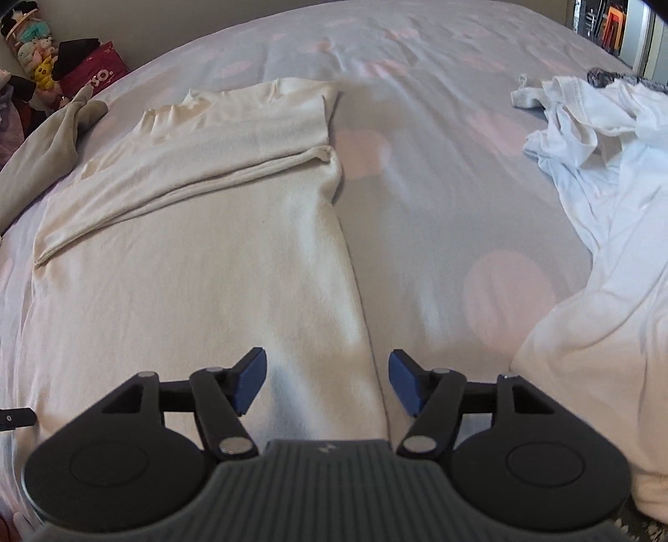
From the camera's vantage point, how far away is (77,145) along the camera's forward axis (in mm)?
456

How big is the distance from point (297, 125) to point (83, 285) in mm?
271

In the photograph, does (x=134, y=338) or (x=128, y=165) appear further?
(x=128, y=165)

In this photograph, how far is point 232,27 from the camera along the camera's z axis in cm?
69.0

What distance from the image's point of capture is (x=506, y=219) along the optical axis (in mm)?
208

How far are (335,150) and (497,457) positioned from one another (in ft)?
0.893

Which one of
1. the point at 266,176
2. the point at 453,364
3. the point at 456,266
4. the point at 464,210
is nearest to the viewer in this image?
the point at 453,364

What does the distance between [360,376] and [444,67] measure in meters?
0.400

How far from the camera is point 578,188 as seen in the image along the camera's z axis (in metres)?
0.197

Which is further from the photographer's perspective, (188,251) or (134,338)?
(188,251)

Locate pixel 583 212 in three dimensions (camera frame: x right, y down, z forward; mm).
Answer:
(209, -56, 190)

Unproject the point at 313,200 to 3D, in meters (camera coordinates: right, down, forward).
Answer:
(-0.013, -0.064, 0.242)

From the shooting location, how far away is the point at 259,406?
0.171 m

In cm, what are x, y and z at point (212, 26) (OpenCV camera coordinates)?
(-62.6, -136.2, 116.2)

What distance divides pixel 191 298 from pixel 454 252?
19.2cm

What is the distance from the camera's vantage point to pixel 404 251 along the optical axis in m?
0.208

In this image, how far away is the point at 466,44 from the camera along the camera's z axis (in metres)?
0.370

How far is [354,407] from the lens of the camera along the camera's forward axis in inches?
6.37

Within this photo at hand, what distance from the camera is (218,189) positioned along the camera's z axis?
10.66 inches

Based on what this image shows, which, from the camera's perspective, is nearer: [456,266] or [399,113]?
[456,266]

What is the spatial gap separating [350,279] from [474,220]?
103mm

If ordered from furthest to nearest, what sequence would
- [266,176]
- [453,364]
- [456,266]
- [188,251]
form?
[266,176], [188,251], [456,266], [453,364]
